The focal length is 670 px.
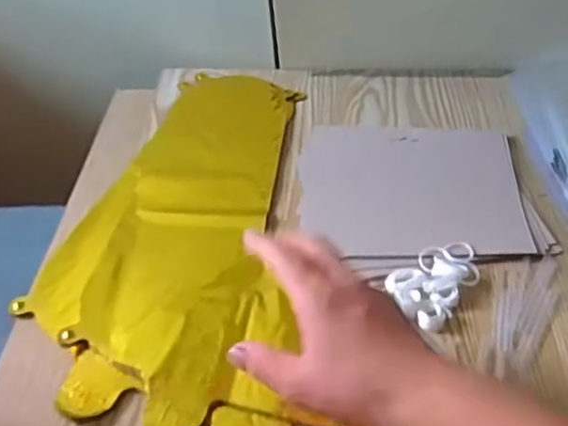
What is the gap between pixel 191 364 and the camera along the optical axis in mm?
472

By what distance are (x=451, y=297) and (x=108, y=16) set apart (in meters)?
0.54

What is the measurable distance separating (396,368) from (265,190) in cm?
31.2

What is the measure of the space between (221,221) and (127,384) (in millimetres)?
164

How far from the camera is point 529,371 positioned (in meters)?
0.46

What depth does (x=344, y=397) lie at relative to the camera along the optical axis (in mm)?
339

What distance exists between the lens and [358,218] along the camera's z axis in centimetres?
58.9

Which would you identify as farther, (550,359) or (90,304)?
(90,304)

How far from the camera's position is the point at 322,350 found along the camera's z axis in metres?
0.35

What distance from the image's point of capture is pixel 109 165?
65.6 cm

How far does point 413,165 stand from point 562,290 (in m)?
0.19

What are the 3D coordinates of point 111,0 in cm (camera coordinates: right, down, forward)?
(-20.0, -24.9, 79.5)

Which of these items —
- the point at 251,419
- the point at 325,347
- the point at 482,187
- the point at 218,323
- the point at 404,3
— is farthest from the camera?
the point at 404,3

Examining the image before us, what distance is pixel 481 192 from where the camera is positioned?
1.938 feet

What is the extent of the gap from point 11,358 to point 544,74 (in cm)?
60.8

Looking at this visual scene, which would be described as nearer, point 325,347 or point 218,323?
point 325,347

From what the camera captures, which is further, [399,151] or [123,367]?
[399,151]

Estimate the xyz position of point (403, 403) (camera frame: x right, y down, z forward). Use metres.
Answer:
(0.059, 0.093, 0.323)

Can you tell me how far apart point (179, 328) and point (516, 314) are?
0.25 metres

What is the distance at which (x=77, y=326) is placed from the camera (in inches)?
19.85

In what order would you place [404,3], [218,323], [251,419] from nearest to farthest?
[251,419], [218,323], [404,3]

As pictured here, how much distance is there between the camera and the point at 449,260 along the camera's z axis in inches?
20.63

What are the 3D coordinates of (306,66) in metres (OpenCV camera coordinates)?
(0.027, -0.171, 0.771)
